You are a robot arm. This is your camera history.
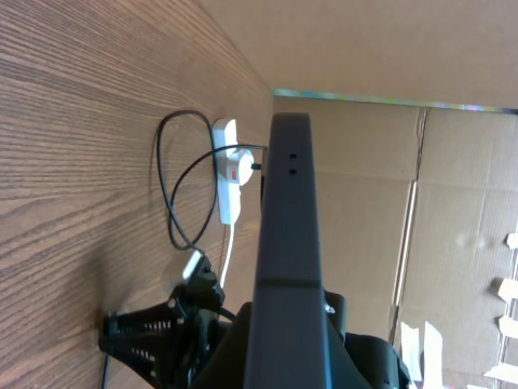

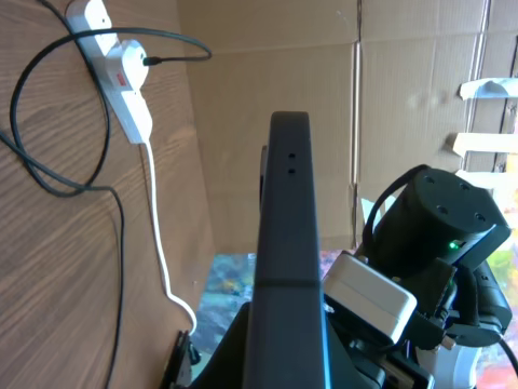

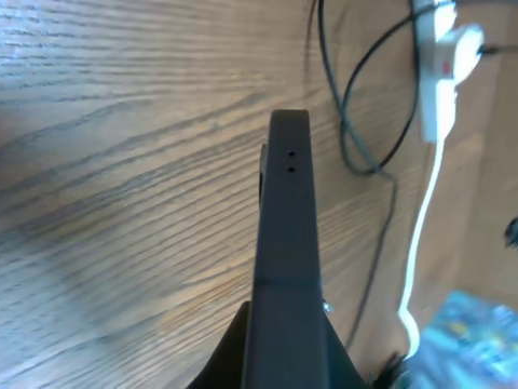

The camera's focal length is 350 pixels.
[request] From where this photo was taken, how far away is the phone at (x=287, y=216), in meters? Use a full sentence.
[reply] The distance between the lens and the phone at (x=287, y=216) is 0.087m.
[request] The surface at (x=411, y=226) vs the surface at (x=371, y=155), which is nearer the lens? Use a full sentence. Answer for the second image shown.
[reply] The surface at (x=411, y=226) and the surface at (x=371, y=155) differ in depth, and the closer of them is the surface at (x=411, y=226).
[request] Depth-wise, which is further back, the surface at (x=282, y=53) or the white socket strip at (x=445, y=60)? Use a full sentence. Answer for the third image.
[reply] Of the pair the surface at (x=282, y=53) and the white socket strip at (x=445, y=60), the one farther out is the white socket strip at (x=445, y=60).
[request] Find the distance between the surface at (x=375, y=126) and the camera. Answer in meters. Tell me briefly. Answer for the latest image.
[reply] The surface at (x=375, y=126) is at a depth of 0.388m.
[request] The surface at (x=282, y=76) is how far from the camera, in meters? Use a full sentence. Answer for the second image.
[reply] The estimated depth of the surface at (x=282, y=76) from the camera is 0.926m.
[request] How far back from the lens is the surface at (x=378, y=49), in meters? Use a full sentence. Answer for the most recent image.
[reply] The range from the camera to the surface at (x=378, y=49) is 0.357m.
